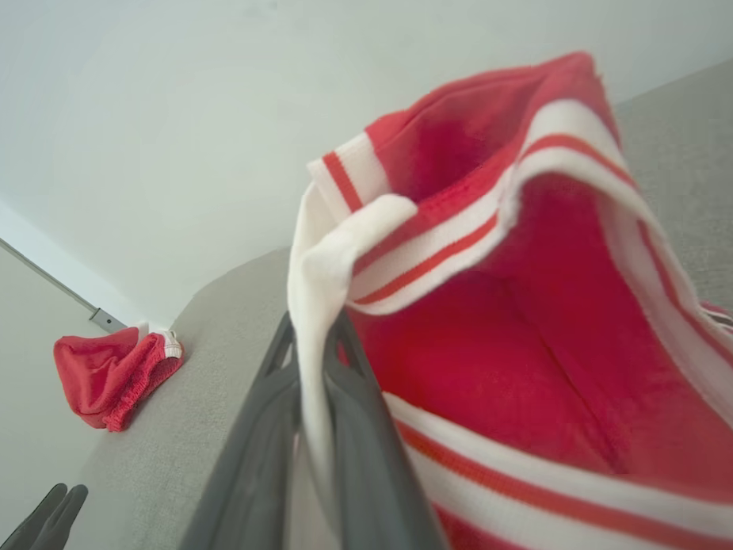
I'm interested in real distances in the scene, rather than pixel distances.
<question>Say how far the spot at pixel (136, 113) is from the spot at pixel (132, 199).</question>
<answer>0.210m</answer>
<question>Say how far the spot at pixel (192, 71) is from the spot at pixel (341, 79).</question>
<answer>0.238m</answer>
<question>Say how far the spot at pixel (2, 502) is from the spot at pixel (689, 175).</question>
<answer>1.264m</answer>
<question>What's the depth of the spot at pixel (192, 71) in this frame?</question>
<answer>0.586m</answer>
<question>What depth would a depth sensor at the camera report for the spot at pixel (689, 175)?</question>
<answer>0.241m</answer>
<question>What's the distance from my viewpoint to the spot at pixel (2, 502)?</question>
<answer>0.739m</answer>
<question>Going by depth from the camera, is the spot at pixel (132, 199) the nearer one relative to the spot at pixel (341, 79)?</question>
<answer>no</answer>
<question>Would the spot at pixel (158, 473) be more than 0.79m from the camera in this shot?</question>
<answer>no</answer>
